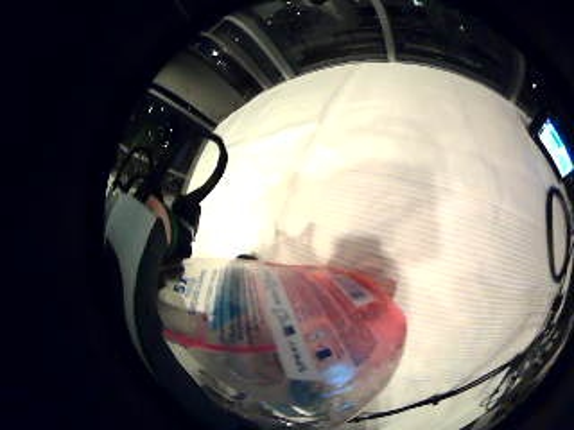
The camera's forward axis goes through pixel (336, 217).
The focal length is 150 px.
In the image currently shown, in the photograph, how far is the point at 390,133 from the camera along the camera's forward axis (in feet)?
0.485

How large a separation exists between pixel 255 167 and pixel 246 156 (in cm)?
6.4

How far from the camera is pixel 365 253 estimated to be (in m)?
0.130

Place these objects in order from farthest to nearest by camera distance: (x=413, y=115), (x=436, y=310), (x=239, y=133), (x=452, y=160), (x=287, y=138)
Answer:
(x=239, y=133), (x=287, y=138), (x=413, y=115), (x=452, y=160), (x=436, y=310)

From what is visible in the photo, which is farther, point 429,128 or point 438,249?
point 429,128

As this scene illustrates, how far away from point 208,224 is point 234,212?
0.134 meters

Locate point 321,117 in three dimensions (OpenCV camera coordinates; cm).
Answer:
(-2.3, -15.5, 19.4)

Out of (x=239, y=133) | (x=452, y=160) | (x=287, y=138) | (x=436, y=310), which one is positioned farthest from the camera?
(x=239, y=133)

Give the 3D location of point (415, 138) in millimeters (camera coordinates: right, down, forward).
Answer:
(89, -89, 136)

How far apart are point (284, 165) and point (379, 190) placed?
0.139 m

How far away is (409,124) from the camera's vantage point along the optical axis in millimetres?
141

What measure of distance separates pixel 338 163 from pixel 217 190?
316 millimetres

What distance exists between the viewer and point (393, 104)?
15.5 centimetres

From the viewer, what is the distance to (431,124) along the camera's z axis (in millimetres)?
131

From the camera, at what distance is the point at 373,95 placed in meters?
0.170

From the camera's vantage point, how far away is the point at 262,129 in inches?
10.24

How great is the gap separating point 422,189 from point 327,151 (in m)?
0.119

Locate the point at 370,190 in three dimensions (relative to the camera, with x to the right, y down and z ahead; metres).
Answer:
(0.033, -0.026, 0.142)

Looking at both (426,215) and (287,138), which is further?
(287,138)

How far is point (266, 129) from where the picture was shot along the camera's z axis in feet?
0.828

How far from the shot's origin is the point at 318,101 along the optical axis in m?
0.212

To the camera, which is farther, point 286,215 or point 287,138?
point 287,138

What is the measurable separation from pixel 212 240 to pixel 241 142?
0.822 ft
